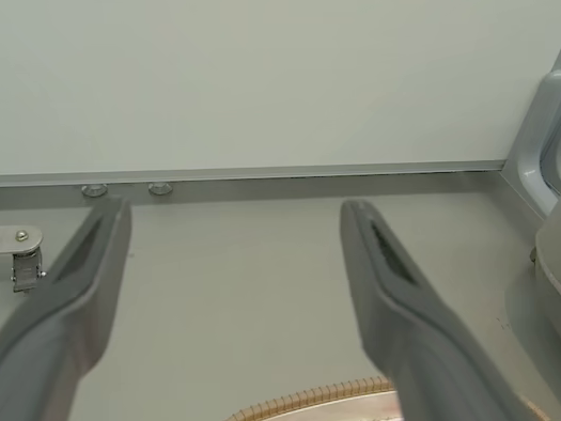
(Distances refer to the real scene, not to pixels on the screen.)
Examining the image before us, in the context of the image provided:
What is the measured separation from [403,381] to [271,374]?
552mm

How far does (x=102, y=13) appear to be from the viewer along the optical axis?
0.575 m

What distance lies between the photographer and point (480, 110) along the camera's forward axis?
2.622 feet

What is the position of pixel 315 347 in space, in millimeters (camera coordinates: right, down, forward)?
(42, 164, 644)

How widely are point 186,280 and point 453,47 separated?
476mm

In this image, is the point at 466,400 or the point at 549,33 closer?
the point at 466,400

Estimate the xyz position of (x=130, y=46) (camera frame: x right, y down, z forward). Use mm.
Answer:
(-180, -200, 609)

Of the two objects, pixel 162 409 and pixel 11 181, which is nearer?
pixel 162 409

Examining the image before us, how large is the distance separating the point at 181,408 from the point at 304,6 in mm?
487

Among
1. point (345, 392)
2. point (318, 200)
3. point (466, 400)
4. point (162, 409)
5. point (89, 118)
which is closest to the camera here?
point (466, 400)

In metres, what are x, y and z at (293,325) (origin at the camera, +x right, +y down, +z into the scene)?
(0.016, 0.142, 0.664)

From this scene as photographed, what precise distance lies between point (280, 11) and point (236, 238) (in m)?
0.323

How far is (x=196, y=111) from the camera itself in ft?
2.256

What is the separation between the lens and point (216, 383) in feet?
1.936

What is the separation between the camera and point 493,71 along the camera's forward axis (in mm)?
758

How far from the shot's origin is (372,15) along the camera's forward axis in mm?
661

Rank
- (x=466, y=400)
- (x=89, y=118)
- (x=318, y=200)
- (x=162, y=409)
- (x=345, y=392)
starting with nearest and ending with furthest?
(x=466, y=400)
(x=345, y=392)
(x=162, y=409)
(x=89, y=118)
(x=318, y=200)

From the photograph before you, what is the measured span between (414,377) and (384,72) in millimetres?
684

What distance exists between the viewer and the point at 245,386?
591 mm

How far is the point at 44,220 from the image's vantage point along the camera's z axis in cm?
73.7

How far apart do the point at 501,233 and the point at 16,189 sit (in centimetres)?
75.8

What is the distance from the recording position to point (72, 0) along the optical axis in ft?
1.829
